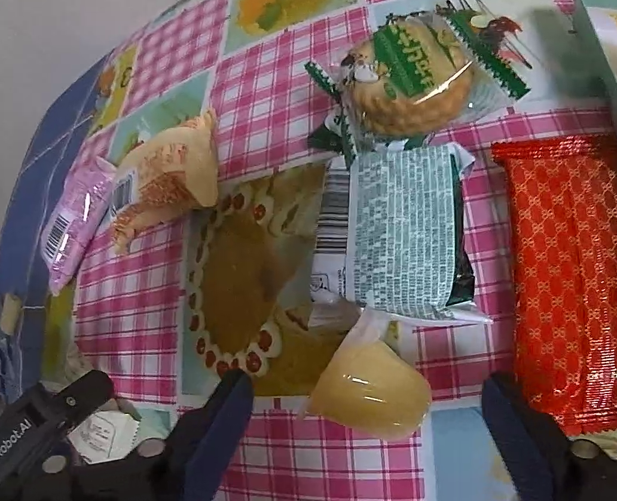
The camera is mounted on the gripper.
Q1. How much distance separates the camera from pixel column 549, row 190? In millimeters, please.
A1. roughly 120 mm

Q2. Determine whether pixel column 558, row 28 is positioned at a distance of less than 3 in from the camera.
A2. nope

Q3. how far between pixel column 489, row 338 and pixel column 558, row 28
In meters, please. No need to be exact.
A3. roughly 0.19 m

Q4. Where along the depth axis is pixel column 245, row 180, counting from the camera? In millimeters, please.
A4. roughly 204 mm

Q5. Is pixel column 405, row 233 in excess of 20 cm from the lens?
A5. nope

